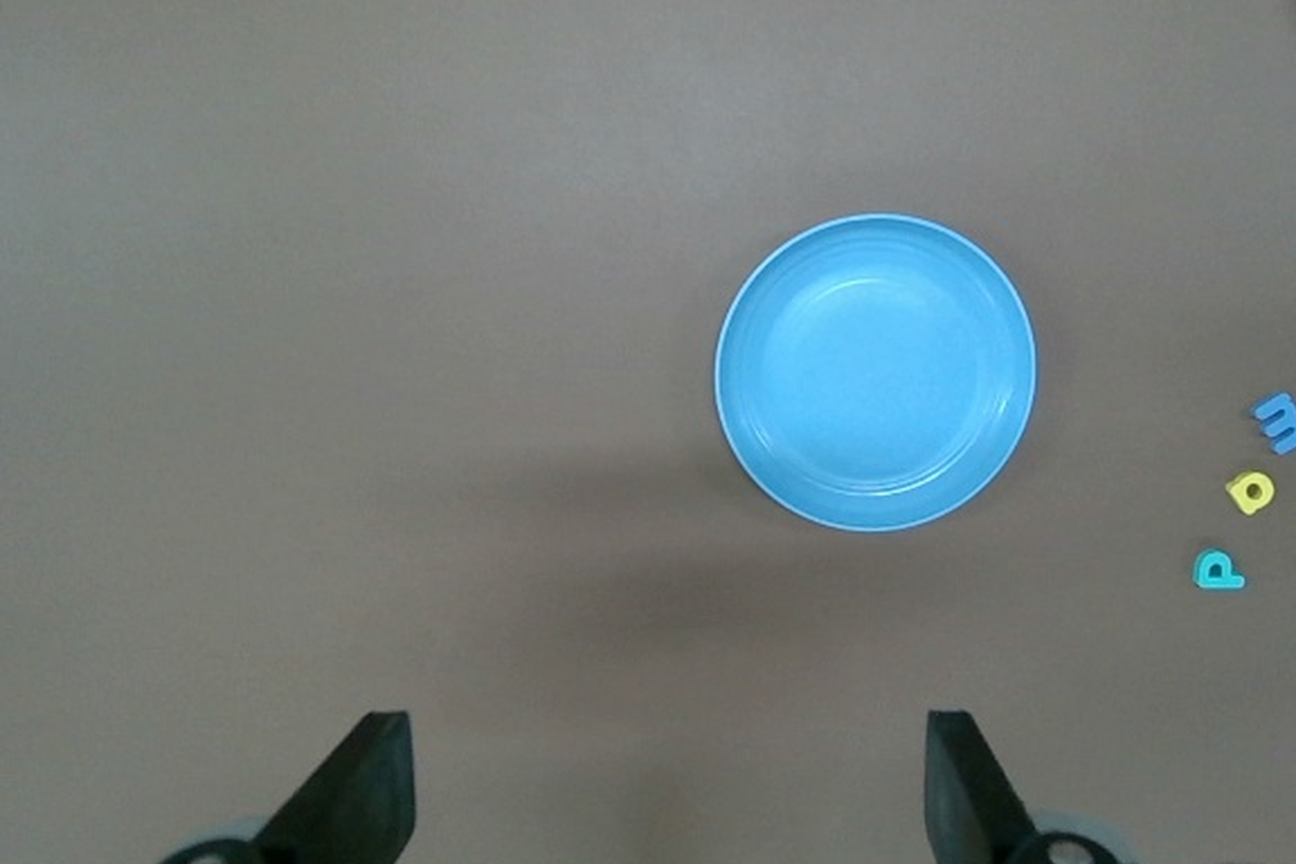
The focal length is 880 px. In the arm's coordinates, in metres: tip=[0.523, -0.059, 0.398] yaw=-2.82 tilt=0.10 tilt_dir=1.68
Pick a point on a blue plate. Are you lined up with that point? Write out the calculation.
Blue plate: pixel (878, 345)
Where the gripper would land: (723, 387)
Error right in the image ~ 0.098 m
Error up in the image ~ 0.021 m
Image right, in the arm's axes = (cos(yaw), sin(yaw)) = (cos(-2.82), sin(-2.82)) = (-0.949, -0.316)
Image up, in the arm's axes = (-sin(yaw), cos(yaw)) = (0.316, -0.949)
Move = error right * image right + error up * image up = 0.098 * (-0.949, -0.316) + 0.021 * (0.316, -0.949) = (-0.086, -0.051) m
Target = tip + move = (0.523, -0.059) + (-0.086, -0.051) = (0.437, -0.110) m
Distance to move = sqrt((-0.086)**2 + (-0.051)**2) = 0.100 m
Lined up (within 0.02 m)? 0.100 >= 0.02, so no
